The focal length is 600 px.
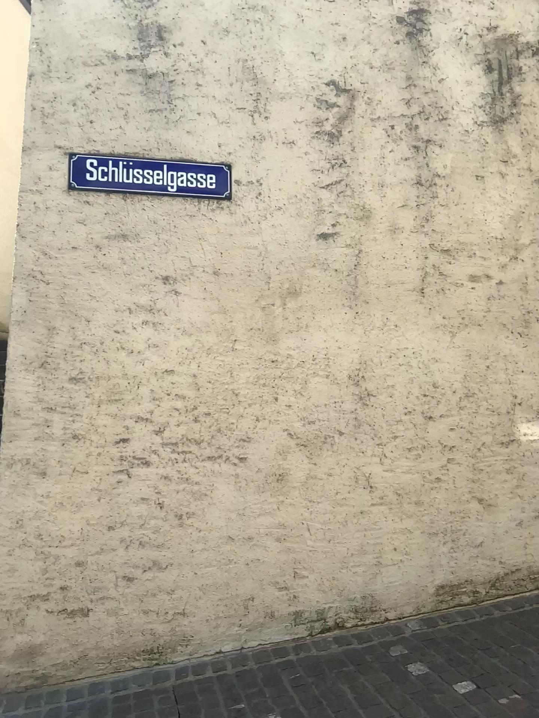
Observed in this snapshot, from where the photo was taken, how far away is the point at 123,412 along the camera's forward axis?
10.4ft

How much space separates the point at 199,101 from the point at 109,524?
8.02 ft

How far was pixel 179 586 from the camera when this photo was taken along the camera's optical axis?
10.2ft

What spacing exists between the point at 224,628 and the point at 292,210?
2.35 m

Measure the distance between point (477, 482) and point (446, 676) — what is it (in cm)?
116

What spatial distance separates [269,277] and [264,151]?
0.77 meters

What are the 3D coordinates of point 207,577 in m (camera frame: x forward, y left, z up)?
(3.15, 0.33, -1.16)

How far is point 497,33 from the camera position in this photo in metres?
3.97

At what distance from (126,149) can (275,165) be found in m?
0.86

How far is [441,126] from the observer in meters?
3.80

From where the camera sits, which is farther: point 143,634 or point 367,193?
point 367,193

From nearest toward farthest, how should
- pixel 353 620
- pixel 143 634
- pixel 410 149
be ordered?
1. pixel 143 634
2. pixel 353 620
3. pixel 410 149

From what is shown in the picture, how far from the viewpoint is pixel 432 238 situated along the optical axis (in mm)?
3680

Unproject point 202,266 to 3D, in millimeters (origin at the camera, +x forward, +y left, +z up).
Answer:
(3377, 386, 510)

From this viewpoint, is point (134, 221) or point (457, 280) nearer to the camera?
point (134, 221)

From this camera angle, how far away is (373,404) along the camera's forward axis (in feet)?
11.4

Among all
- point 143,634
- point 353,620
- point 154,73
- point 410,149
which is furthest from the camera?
point 410,149

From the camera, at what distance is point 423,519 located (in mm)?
3436

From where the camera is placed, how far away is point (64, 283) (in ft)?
10.5

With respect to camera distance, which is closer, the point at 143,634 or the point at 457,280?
the point at 143,634

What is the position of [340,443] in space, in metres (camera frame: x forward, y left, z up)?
(3.39, -0.39, -0.49)

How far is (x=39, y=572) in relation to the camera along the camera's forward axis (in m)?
2.99

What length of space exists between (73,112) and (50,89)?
17cm
